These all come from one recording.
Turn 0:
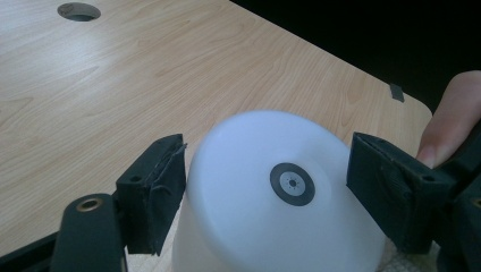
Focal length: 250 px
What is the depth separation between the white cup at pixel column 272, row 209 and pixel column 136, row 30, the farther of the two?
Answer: It's 25.6 cm farther away.
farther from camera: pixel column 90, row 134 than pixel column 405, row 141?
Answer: Nope
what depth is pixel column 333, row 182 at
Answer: That's 8.9 cm.
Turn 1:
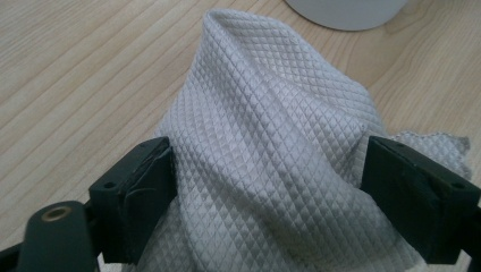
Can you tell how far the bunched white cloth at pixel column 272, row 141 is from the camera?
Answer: Close to 7.9 cm.
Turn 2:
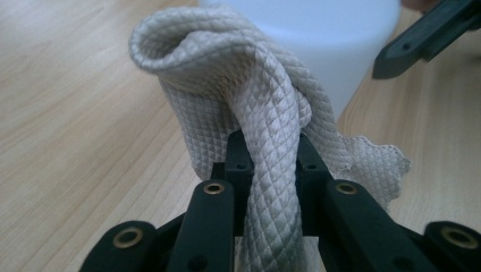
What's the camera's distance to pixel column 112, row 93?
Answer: The depth is 21.3 cm.
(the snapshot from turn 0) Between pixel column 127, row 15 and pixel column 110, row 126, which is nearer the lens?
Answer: That's pixel column 110, row 126.
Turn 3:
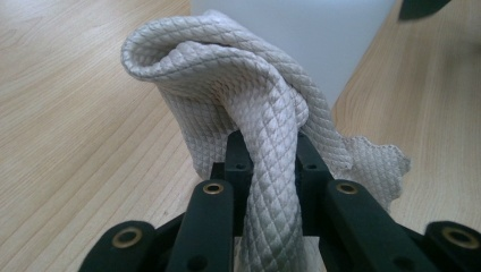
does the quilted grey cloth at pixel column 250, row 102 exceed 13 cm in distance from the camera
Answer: Nope
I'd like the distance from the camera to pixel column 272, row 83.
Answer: About 8.1 cm.
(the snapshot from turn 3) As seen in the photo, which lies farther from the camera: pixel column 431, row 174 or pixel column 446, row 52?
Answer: It would be pixel column 446, row 52.
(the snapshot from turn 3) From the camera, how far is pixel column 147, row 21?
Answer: It's 24.2 cm away.
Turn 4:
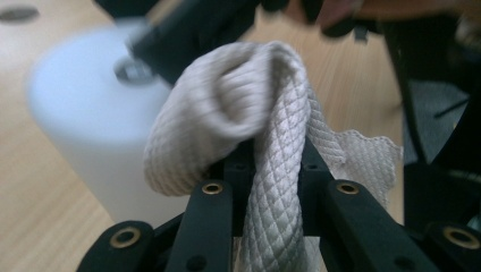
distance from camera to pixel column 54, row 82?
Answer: I'd estimate 9.0 cm.
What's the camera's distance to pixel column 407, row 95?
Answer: Close to 27.6 cm.
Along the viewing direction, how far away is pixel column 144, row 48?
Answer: Around 9.7 cm.
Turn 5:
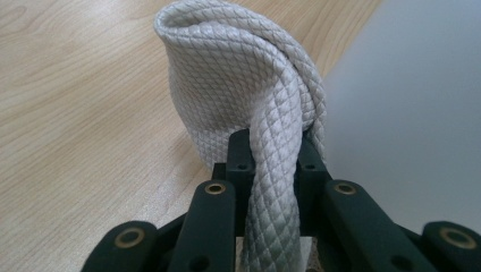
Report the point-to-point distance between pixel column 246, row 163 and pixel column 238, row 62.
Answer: Around 3.4 cm.
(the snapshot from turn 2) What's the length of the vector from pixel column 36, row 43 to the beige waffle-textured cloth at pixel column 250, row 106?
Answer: ~26.9 cm
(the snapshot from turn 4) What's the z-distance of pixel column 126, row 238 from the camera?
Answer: I'd estimate 6.1 cm.
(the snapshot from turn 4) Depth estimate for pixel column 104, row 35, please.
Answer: I'd estimate 11.2 cm.
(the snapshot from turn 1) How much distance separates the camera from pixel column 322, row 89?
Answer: Roughly 9.9 cm.
